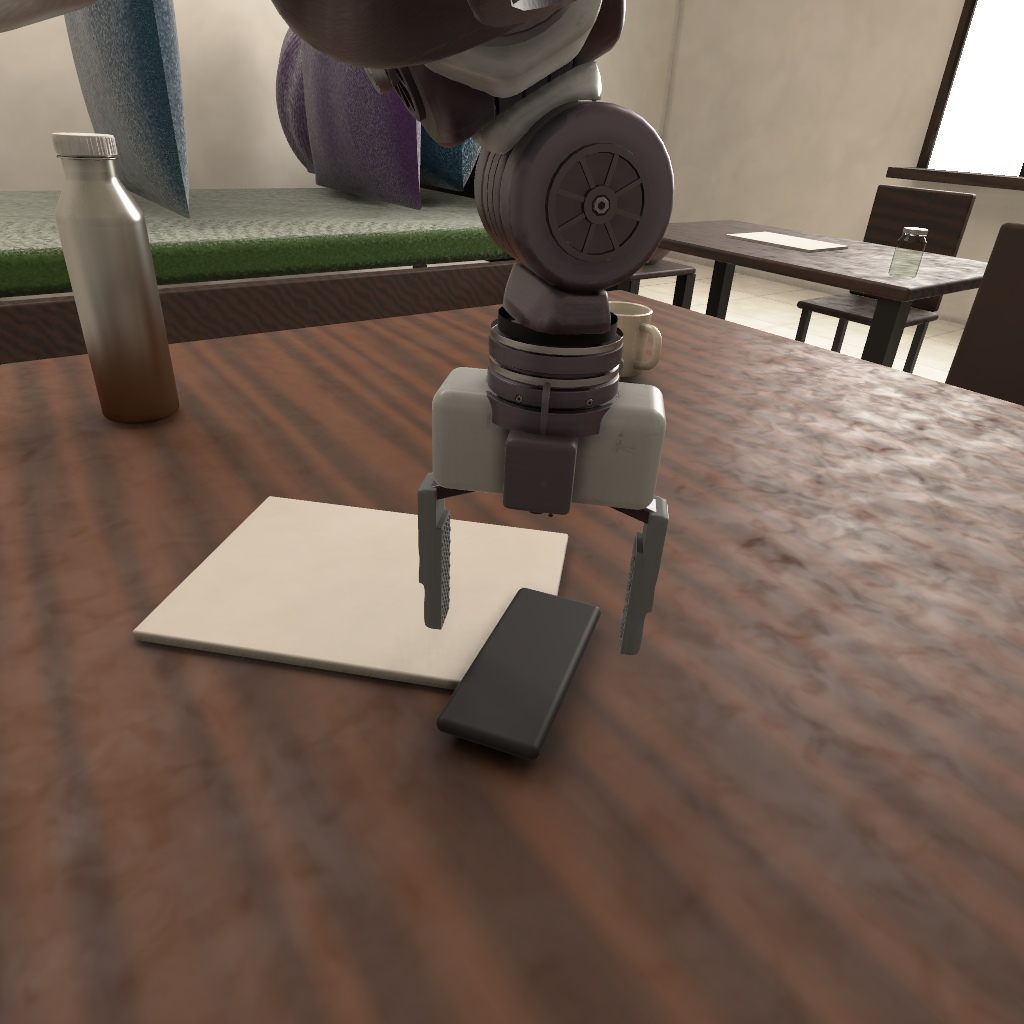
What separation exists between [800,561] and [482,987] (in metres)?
0.41

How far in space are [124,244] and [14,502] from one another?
261 millimetres

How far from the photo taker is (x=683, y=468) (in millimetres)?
724

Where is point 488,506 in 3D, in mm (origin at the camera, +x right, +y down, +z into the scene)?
(-21, -5, 634)

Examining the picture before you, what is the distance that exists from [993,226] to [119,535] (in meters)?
5.33

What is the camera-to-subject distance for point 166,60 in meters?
2.37

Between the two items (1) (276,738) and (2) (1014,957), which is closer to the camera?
(2) (1014,957)

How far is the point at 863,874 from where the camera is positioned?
1.104 feet

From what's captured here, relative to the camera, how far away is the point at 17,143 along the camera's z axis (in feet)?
11.98

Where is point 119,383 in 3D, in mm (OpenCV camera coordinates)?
(-399, -131, 726)

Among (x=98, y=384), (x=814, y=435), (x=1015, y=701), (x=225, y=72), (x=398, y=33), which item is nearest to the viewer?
(x=398, y=33)

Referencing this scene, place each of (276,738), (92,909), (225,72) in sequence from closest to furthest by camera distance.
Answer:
(92,909), (276,738), (225,72)

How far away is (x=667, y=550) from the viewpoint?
0.58 meters

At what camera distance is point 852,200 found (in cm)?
501.4

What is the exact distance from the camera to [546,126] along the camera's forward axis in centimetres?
26.3

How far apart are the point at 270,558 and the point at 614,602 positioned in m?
0.26

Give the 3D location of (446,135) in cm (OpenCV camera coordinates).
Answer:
(-2.5, -14.1, 26.7)

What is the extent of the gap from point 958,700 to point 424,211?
11.295 ft

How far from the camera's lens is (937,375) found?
3.62 meters

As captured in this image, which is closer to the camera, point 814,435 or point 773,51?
point 814,435

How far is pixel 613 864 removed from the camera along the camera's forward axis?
1.098ft

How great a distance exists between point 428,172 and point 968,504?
11.110 ft

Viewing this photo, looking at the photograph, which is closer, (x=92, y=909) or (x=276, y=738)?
(x=92, y=909)
